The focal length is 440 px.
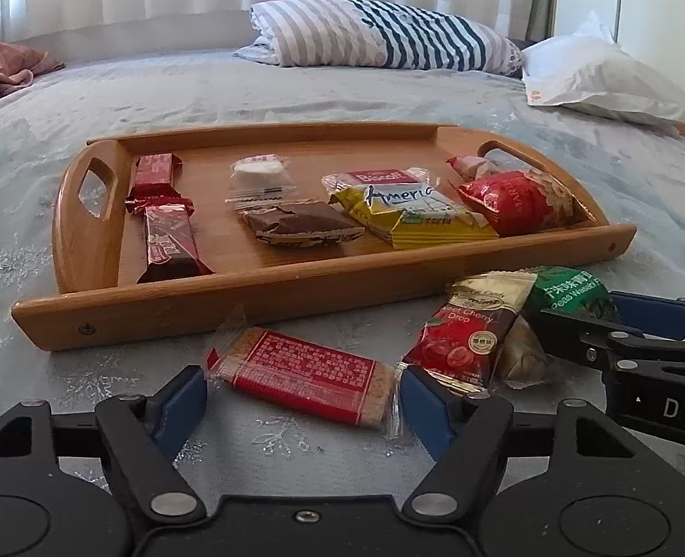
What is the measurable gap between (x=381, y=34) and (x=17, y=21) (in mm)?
1325

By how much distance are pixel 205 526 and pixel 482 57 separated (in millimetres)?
1516

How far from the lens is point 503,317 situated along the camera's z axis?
0.177 meters

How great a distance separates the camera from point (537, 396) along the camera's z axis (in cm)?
16.9

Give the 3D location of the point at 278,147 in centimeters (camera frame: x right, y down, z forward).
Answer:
(-5.7, -11.9, 38.8)

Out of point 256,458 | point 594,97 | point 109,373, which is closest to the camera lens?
point 256,458

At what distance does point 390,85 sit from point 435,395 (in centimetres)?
87.4

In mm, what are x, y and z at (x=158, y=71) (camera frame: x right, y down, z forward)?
(-443, -506, 934)

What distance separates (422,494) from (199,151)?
14.29 inches

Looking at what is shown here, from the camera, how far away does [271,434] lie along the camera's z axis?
0.470ft

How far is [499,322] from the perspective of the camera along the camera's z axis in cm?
17.5

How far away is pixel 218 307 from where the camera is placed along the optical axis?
0.179 m

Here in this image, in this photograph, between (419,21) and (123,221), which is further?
(419,21)

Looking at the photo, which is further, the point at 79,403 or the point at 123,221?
the point at 123,221

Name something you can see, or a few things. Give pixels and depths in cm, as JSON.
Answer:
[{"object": "cherry drop packet", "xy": [470, 334], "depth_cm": 17.2}, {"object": "red biscuit pack", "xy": [304, 375], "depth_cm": 16.1}, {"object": "striped pillow", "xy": [381, 34], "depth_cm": 114.7}, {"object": "wooden tray", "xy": [203, 304], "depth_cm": 17.5}, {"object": "white pillow", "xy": [601, 78], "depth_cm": 85.1}]

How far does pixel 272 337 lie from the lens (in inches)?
7.01

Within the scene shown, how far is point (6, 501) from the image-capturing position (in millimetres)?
48

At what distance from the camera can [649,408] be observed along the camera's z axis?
0.106 m
